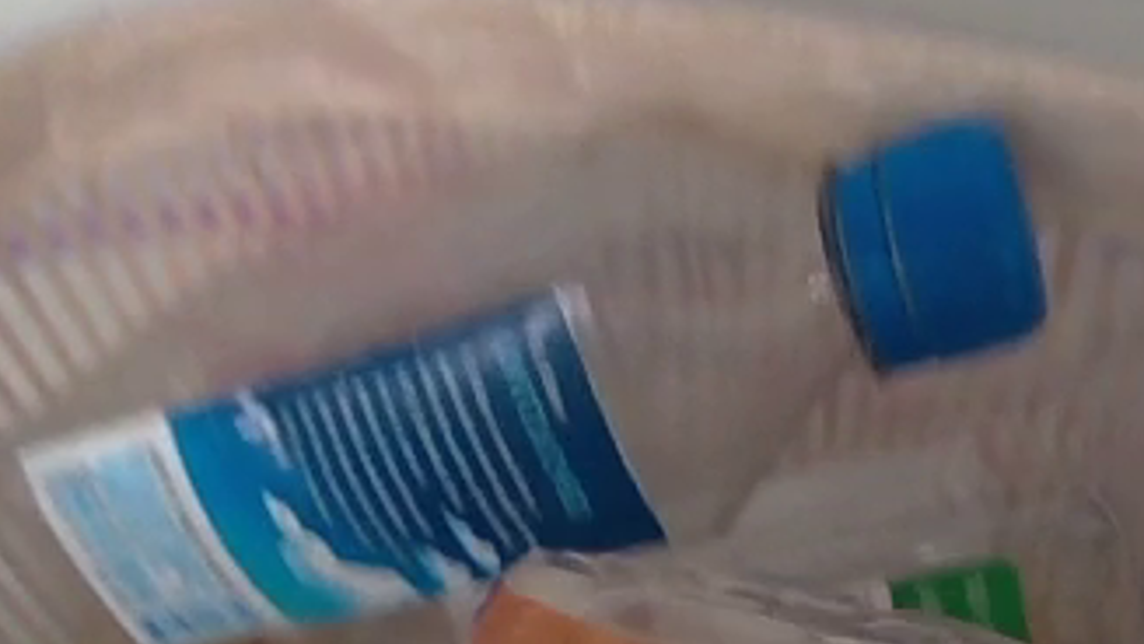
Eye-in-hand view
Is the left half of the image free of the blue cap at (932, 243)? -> Yes.
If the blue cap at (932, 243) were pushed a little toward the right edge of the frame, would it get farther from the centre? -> Yes.
